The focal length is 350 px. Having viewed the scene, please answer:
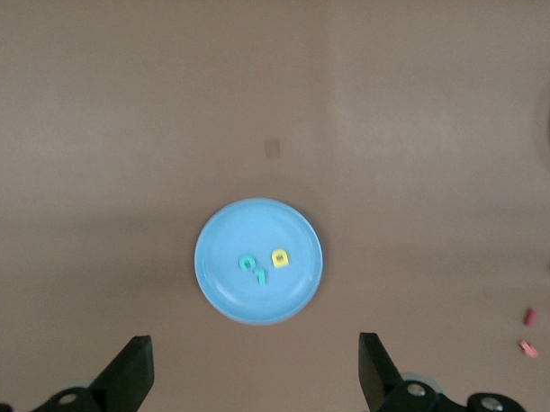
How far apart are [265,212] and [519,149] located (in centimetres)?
42.2

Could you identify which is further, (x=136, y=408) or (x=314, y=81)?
(x=314, y=81)

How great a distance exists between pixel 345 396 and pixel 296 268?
243mm

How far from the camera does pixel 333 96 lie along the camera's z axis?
0.541 metres

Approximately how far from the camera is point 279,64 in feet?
1.755

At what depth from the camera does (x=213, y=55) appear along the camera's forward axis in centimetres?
53.2

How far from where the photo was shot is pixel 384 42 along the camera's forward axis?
533 mm

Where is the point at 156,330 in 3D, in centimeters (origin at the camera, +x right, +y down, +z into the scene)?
(-19.6, 20.6, 57.4)

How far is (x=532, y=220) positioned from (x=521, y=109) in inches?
7.18

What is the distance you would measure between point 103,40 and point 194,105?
166 mm

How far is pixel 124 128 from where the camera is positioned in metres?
0.542

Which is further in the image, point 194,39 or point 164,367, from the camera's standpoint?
point 164,367

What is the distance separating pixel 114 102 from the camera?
0.538m

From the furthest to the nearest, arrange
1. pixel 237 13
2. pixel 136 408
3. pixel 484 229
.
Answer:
pixel 484 229 → pixel 237 13 → pixel 136 408

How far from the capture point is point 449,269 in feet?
1.871

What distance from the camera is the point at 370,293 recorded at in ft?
1.878

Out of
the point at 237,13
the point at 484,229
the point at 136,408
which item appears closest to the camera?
the point at 136,408

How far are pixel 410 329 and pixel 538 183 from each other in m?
0.320

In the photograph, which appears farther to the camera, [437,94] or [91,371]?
[91,371]

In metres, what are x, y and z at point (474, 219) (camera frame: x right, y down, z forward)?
(0.327, 0.023, 0.563)

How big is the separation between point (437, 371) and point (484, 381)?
0.088m

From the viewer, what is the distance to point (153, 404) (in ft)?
1.925

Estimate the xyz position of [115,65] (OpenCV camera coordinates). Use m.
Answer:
(-0.242, -0.214, 0.532)
